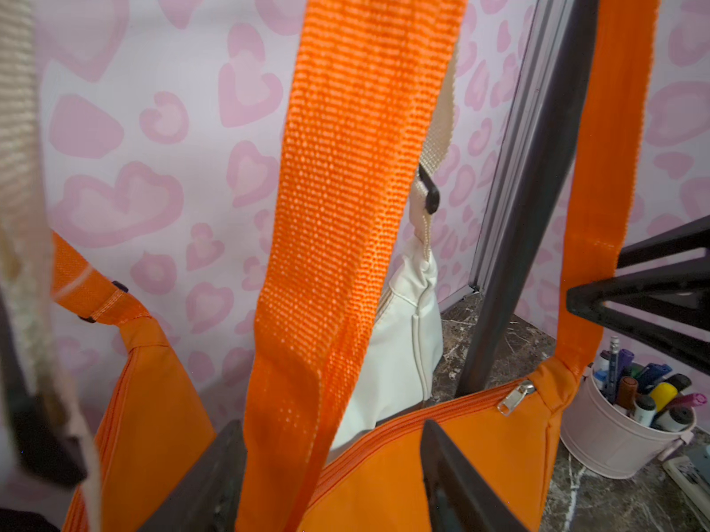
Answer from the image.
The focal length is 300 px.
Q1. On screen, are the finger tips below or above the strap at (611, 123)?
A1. Below.

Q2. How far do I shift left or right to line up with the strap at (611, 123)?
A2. 11.2 centimeters to the right.

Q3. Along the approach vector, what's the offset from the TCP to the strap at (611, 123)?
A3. 6.8 centimeters.

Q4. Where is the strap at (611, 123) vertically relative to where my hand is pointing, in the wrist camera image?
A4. 8.2 centimeters up.

